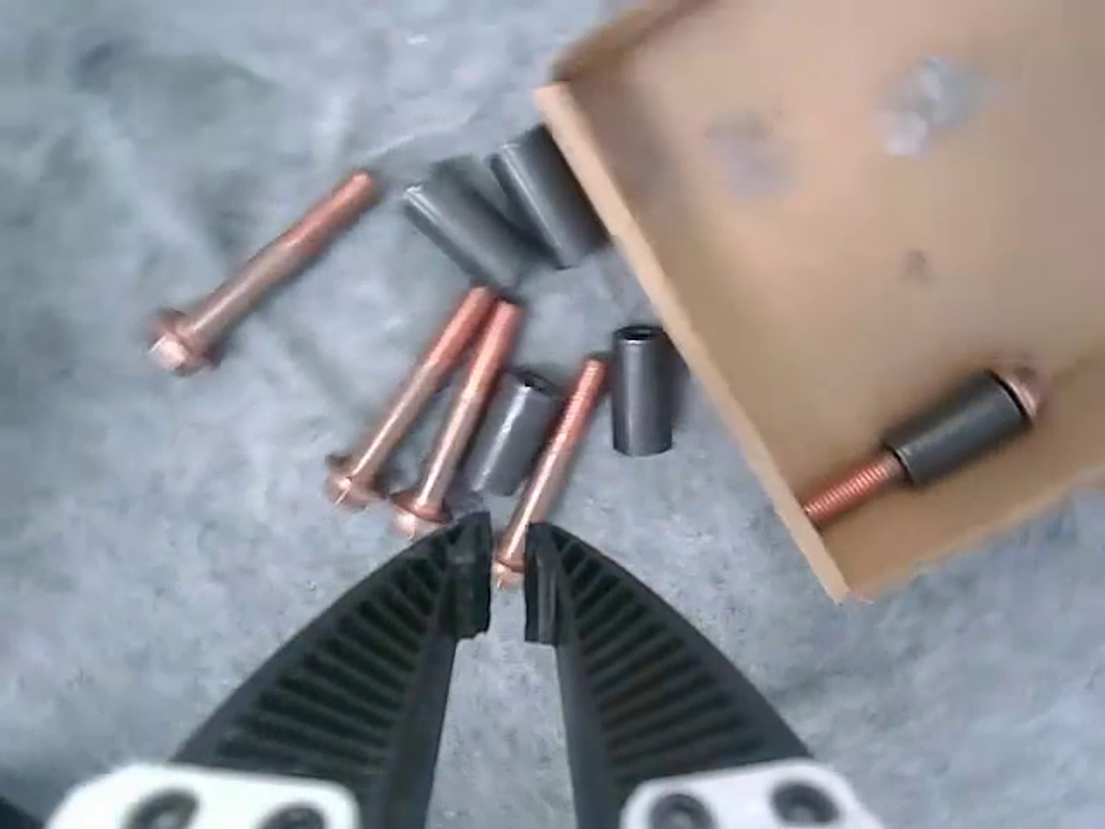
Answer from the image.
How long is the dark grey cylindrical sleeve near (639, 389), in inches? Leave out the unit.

1.6

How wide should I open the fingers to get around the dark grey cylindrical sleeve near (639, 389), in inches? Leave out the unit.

0.8

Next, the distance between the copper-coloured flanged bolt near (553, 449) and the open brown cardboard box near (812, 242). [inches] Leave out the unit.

3.8

